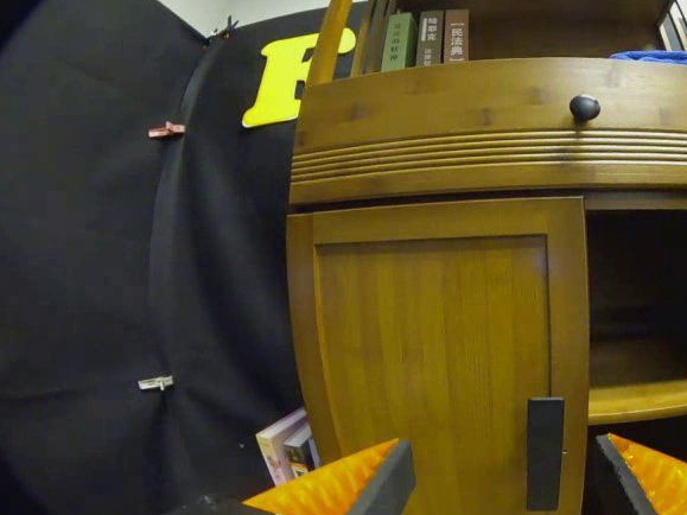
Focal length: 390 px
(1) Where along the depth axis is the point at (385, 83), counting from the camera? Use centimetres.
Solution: The point at (385, 83) sits about 34.5 centimetres away.
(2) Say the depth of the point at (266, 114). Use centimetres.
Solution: Estimated at 91.6 centimetres.
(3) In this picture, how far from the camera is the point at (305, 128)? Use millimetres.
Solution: Roughly 376 millimetres.
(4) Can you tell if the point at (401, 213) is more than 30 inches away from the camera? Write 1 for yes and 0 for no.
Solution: 0
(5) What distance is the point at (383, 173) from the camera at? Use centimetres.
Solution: Maybe 33.3 centimetres.
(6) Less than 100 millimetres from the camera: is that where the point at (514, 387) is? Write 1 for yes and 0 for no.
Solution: 0
